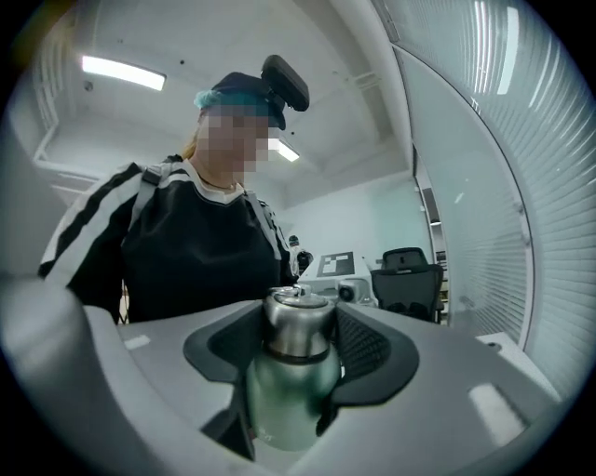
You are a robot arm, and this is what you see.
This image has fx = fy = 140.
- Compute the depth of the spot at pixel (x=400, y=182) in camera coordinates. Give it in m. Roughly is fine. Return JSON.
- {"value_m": 2.0}
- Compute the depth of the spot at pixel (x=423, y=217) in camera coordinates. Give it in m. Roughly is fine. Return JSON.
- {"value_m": 1.8}
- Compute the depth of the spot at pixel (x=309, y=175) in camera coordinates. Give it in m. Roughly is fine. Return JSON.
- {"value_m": 3.4}
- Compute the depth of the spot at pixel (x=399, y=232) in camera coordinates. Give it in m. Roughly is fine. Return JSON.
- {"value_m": 2.0}
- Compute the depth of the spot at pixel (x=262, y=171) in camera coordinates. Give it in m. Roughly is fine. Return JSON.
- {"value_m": 3.4}
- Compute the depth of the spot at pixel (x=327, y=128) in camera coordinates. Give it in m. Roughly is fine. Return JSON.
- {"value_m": 2.3}
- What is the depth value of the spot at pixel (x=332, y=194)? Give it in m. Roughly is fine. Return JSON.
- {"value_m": 2.9}
